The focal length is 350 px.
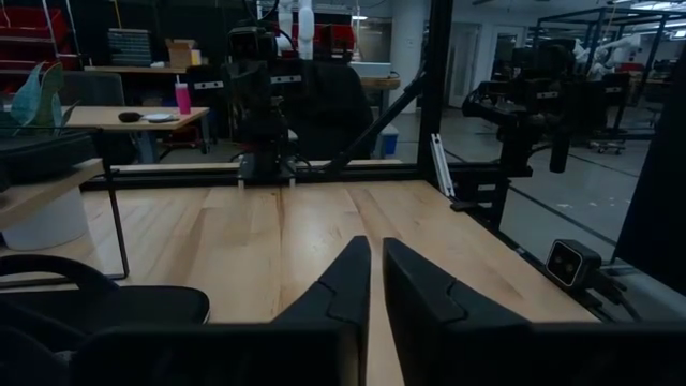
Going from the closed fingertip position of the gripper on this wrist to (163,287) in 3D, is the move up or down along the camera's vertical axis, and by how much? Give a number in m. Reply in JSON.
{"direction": "down", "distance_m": 0.080}

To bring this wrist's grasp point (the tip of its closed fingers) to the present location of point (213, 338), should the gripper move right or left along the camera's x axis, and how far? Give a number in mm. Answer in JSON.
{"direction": "left", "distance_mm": 23}

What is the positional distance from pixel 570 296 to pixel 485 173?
48.0 cm

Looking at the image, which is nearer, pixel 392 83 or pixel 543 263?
pixel 543 263

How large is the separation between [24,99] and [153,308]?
352 millimetres

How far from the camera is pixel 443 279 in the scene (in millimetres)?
76

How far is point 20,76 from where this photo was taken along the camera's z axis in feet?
10.70

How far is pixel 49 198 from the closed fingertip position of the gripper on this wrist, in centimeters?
31.9

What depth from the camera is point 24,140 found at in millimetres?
311

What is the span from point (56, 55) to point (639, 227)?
16.275ft

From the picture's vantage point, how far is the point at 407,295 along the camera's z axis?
0.258 feet

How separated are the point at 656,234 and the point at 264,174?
192.8 cm

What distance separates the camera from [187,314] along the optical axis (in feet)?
1.10

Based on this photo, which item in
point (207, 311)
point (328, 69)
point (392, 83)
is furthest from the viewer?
point (392, 83)

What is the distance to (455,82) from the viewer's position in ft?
16.07

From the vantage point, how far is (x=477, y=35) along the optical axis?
15.583 feet

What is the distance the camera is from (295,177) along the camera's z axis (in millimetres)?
755

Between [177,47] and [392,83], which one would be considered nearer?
[392,83]

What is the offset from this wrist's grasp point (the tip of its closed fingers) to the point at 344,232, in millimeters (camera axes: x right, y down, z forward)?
(-11, 38, 439)

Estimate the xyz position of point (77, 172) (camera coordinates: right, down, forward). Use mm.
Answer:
(-258, -23, 330)

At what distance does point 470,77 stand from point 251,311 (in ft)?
17.13

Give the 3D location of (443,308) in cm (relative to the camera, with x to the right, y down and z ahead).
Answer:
(1.8, 2.1, 6.3)

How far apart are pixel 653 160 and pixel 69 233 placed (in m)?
2.22

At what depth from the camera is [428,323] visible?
2.62 inches

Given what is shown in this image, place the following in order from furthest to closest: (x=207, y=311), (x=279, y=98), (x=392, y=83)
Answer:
(x=392, y=83), (x=279, y=98), (x=207, y=311)

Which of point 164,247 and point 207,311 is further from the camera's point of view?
point 164,247

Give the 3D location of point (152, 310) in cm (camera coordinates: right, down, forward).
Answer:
(-18.8, 11.1, 33.5)
